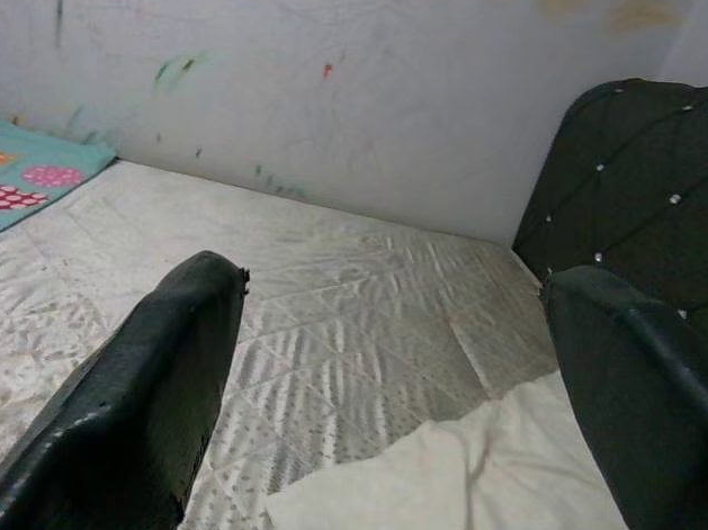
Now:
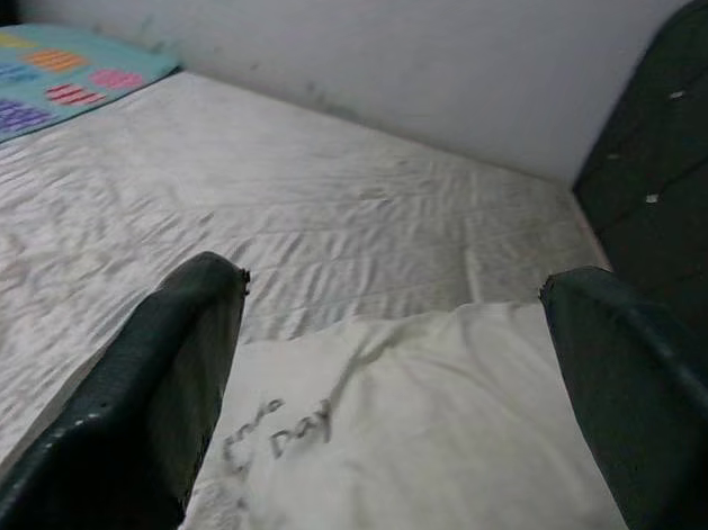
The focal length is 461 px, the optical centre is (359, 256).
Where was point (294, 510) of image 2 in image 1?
out of view
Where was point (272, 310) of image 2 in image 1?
[306, 421]
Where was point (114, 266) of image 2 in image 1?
hidden
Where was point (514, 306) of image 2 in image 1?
[551, 385]
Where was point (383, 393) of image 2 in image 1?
[507, 511]
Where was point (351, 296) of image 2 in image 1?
[373, 391]
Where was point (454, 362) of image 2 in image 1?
[550, 461]
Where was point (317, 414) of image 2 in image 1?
out of view
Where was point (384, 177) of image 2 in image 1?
[354, 256]
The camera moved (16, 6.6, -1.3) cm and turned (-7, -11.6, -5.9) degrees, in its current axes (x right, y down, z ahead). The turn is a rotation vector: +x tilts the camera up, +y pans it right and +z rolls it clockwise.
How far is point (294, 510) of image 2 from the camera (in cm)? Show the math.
Same point in image 1: out of view, so can't triangulate
Depth ≈ 32.0 cm
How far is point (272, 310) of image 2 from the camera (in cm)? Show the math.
Same point in image 1: (306, 421)
Lens distortion: small
Without the rotation = (306, 421) rotated by (7, 11.6, 5.9) degrees = (387, 358)
Parallax in x = 387 - 272 = 115 px
Pixels from centre = 387 - 359 = 28 px
Depth = (focal length * move right - pixels from centre * move ahead) / parallax = (461 * 16 - 28 * (-1.3)) / 115 = (7376 - (-36.4)) / 115 = 7412.4 / 115 = 64.5 cm
